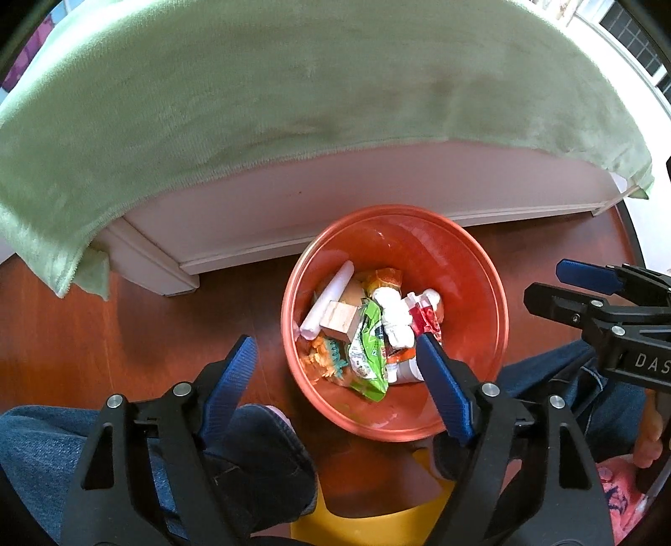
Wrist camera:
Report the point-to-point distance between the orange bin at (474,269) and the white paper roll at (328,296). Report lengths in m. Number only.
0.183
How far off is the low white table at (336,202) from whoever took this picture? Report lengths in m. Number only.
0.314
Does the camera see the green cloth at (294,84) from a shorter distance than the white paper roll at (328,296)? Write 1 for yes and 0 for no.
1
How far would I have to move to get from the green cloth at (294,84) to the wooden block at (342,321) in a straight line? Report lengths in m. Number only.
0.250
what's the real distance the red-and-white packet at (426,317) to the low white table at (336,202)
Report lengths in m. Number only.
0.188
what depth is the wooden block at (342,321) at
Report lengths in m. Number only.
0.304
